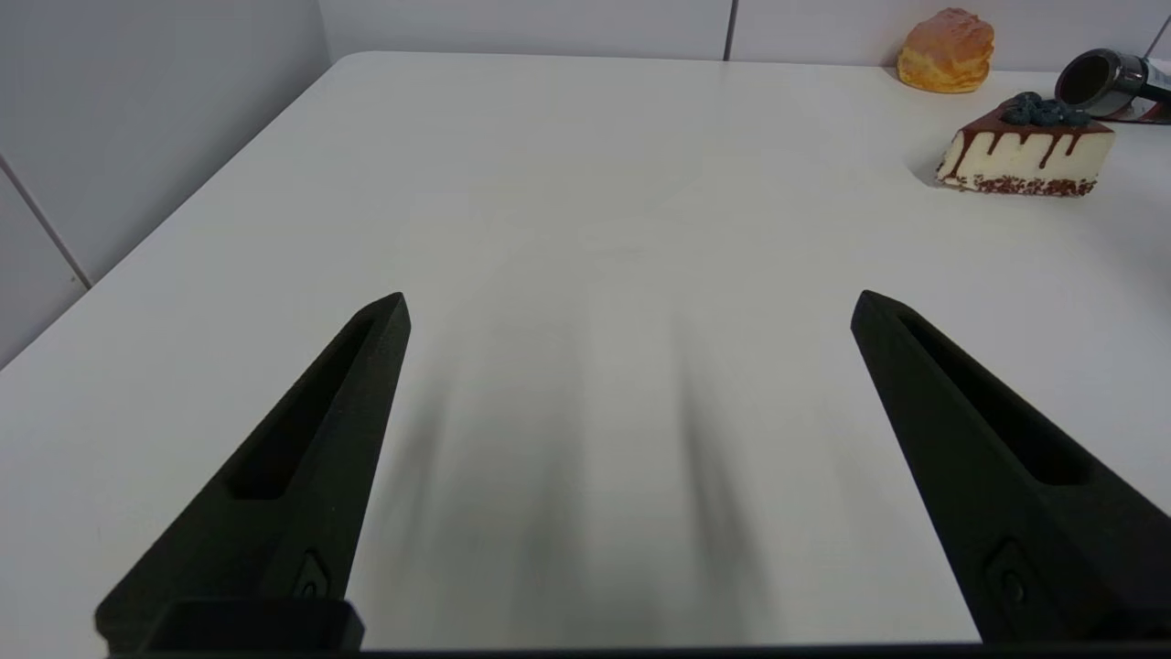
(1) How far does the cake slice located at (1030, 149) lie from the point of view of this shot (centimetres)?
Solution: 36.5
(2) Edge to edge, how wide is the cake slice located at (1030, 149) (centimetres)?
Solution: 9.1
